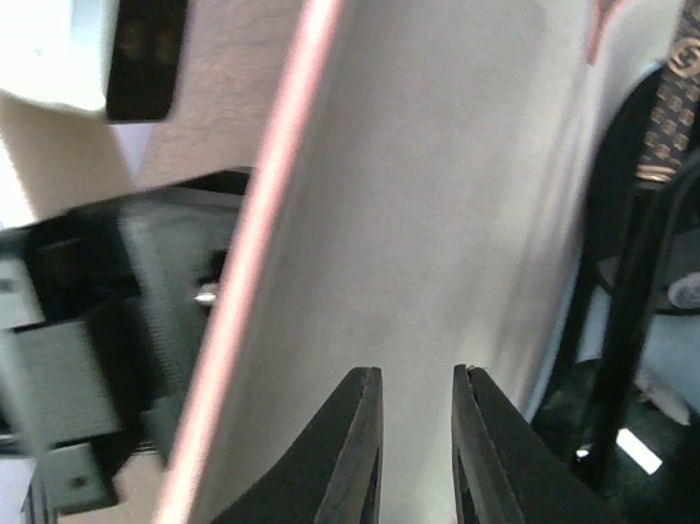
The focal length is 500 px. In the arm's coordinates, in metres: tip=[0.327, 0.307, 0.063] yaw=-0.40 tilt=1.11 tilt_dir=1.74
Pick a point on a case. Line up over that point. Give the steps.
Case: pixel (457, 75)
Going straight down, the gripper lands at: (542, 406)
Error right in the picture ≈ 0.013 m (as if seen from straight overhead; perspective puts the point's pixel left of the landing spot)
Error up in the picture ≈ 0.070 m
Picture right, in the arm's axes = (cos(yaw), sin(yaw)) = (cos(-0.40), sin(-0.40)) = (0.921, -0.389)
Picture up, in the arm's axes = (-sin(yaw), cos(yaw)) = (0.389, 0.921)
Move = error right · picture right + error up · picture up = 0.013 · (0.921, -0.389) + 0.070 · (0.389, 0.921) = (0.039, 0.059) m
Goal = tip + move = (0.327, 0.307) + (0.039, 0.059) = (0.366, 0.366) m
Length of the move = √(0.039² + 0.059²) = 0.071 m
Already lined up (within 0.02 m)? 0.071 ≥ 0.02, so no
